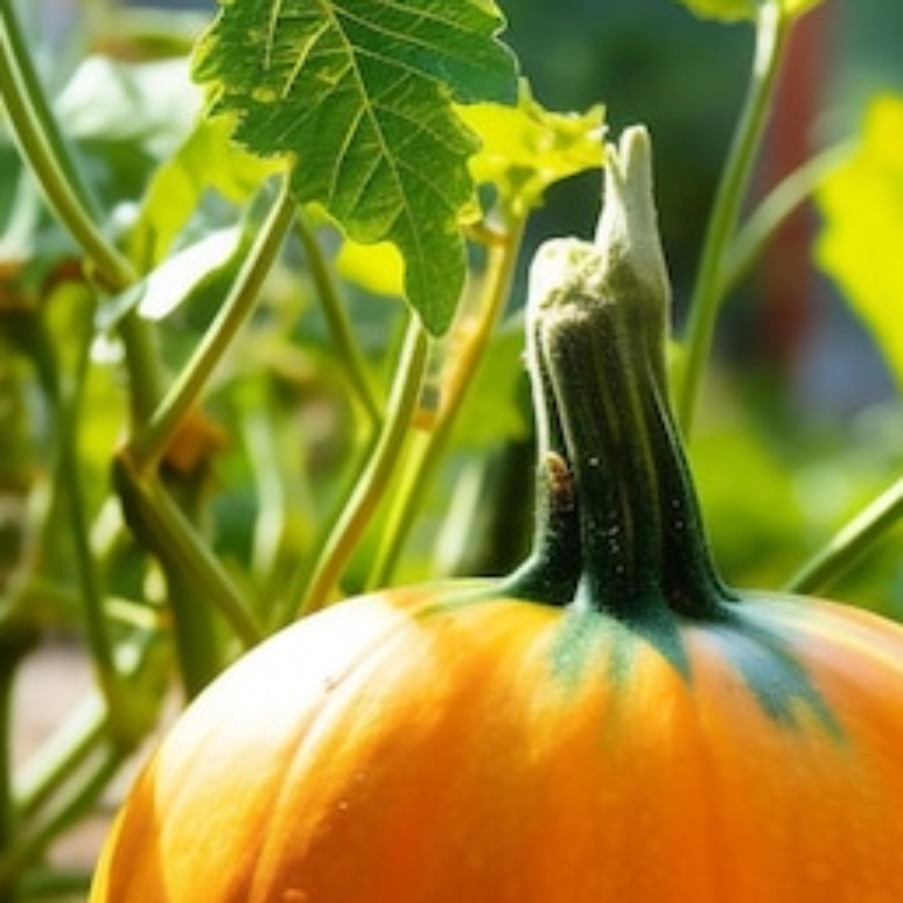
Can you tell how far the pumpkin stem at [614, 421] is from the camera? 27.7 in.
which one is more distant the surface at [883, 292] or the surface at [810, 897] The surface at [883, 292].
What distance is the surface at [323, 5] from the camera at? 25.8 in.
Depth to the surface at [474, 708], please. 27.1 in.
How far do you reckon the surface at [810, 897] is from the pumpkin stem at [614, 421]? 3.9 in.
